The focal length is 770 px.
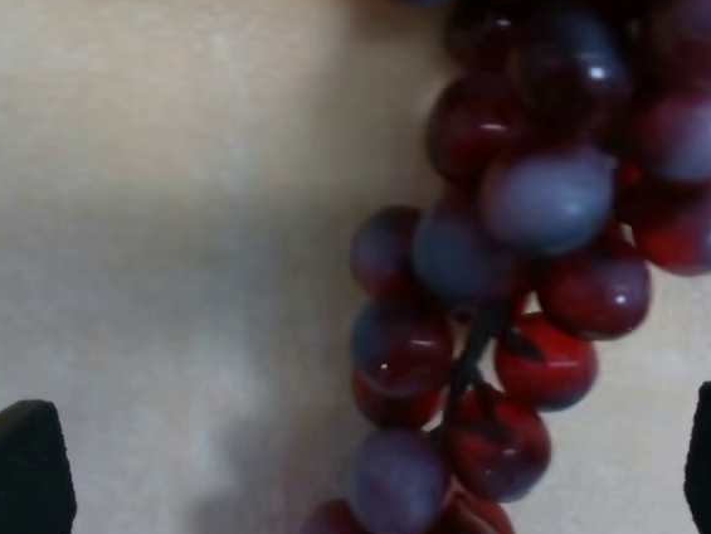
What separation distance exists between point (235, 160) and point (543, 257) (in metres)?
0.07

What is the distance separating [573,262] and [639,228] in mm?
13

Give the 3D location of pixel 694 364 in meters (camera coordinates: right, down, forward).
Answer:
(0.073, 0.021, 0.167)

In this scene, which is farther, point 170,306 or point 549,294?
point 170,306

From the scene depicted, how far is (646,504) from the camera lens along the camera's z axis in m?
0.17

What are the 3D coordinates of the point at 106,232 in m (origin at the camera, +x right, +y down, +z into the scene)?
(-0.050, -0.007, 0.156)

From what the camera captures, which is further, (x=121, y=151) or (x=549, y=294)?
(x=121, y=151)

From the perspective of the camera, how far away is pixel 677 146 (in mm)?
112

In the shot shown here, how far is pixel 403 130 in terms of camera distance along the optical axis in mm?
156

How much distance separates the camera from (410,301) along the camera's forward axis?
13.4cm

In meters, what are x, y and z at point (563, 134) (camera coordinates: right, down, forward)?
(0.031, -0.020, 0.114)

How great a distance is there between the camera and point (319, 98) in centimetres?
15.4

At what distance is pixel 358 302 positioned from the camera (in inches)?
6.35

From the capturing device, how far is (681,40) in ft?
0.34

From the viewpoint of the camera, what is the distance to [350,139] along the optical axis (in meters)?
0.15

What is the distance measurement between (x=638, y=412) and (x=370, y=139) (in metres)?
0.08

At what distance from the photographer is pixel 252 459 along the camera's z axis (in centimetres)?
16.6

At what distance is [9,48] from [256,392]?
8.4 cm

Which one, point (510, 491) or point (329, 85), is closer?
point (510, 491)

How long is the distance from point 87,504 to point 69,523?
4.8cm

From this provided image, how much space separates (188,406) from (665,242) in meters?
0.10
